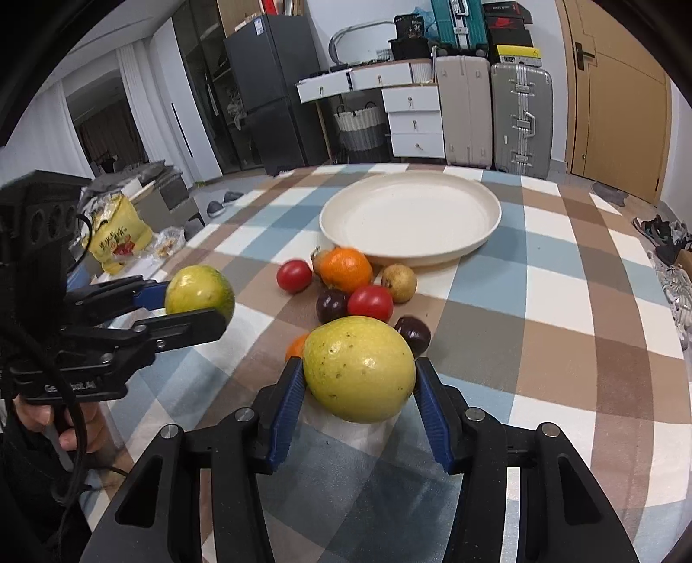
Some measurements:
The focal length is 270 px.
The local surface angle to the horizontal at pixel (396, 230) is 1 deg.
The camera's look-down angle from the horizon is 40 deg.
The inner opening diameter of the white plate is 19.1 centimetres.
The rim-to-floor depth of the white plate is 2.5 centimetres.
